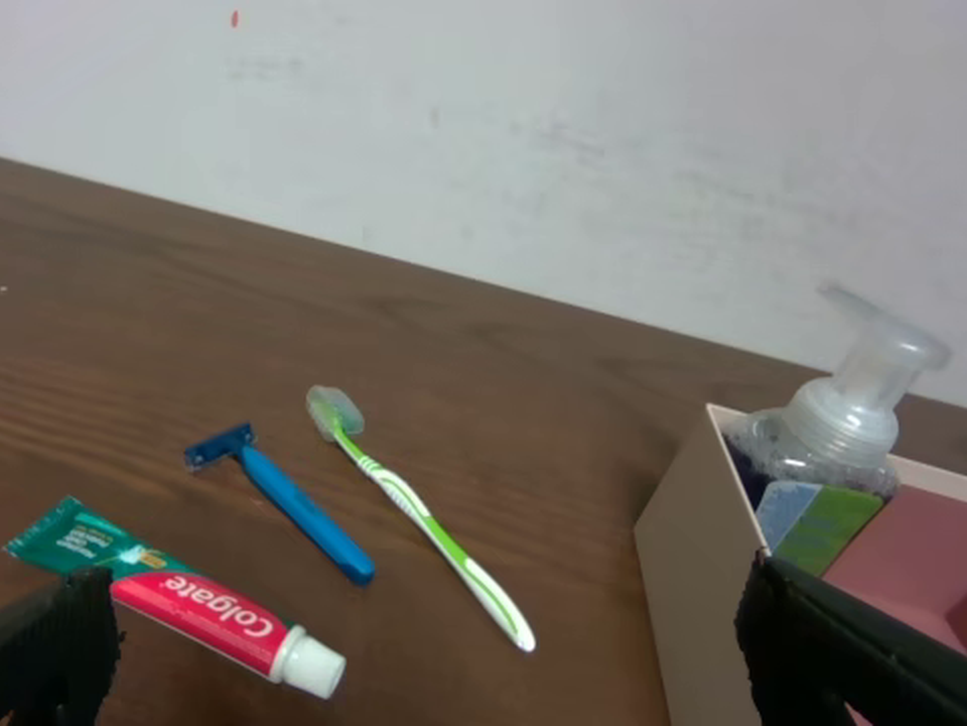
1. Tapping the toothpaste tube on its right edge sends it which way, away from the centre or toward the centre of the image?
Away from the centre.
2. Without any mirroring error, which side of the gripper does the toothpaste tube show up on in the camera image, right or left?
Left.
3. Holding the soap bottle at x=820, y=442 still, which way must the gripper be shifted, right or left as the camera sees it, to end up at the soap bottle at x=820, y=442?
Right.
